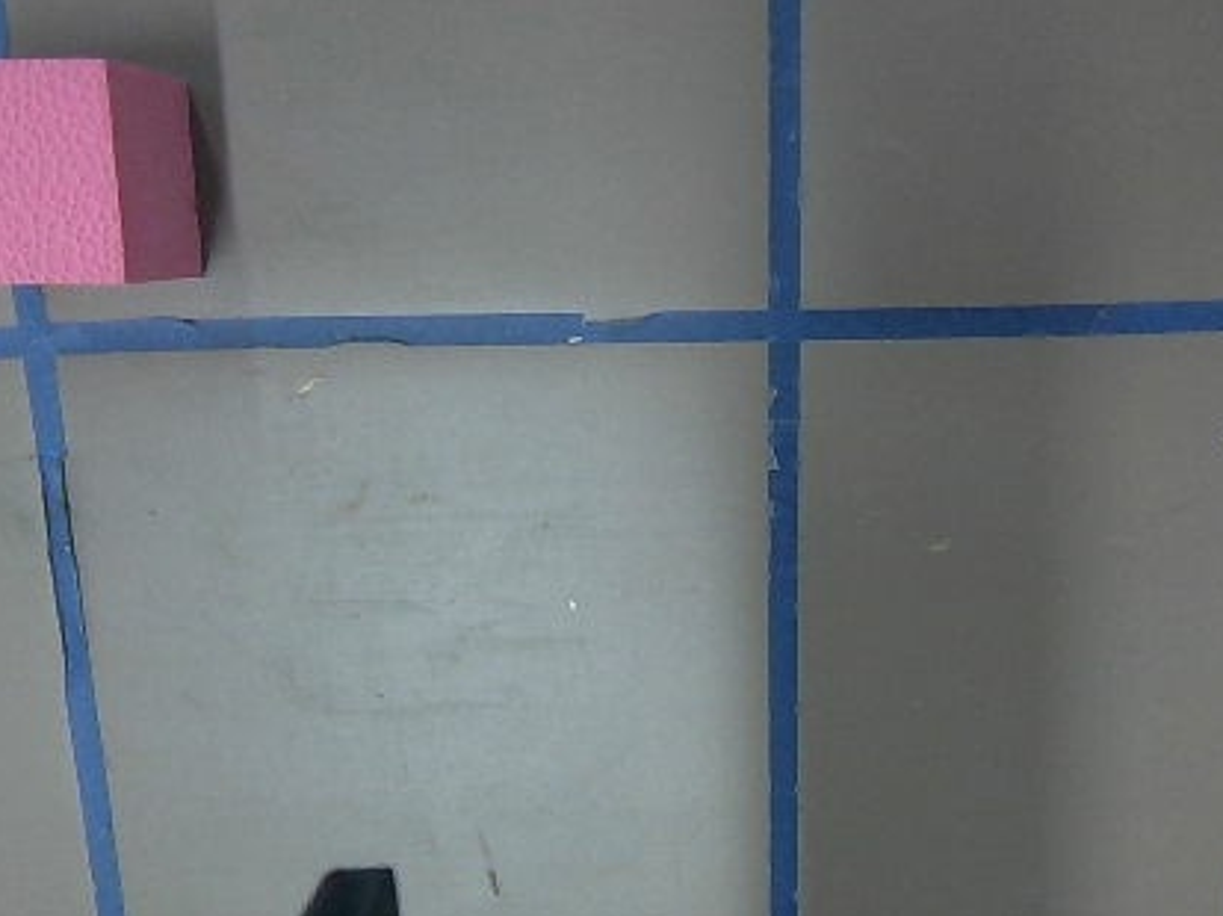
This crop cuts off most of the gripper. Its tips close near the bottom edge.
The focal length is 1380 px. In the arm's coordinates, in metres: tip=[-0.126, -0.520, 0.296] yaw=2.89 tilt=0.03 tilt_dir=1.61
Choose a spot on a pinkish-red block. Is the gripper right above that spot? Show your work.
Pinkish-red block: pixel (45, 169)
Going straight down, the gripper lands at: (763, 457)
Error right in the picture ≈ -0.193 m
Error up in the picture ≈ 0.092 m
Picture right, in the arm's axes = (cos(yaw), sin(yaw)) = (cos(2.89), sin(2.89)) = (-0.969, 0.249)
Picture up, in the arm's axes = (-sin(yaw), cos(yaw)) = (-0.249, -0.969)
Move = error right · picture right + error up · picture up = -0.193 · (-0.969, 0.249) + 0.092 · (-0.249, -0.969) = (0.164, -0.137) m
Goal = tip + move = (-0.126, -0.520) + (0.164, -0.137) = (0.038, -0.657) m
Distance to move = √(0.164² + (-0.137)²) = 0.214 m
Lined up (within 0.02 m)? 0.214 ≥ 0.02, so no
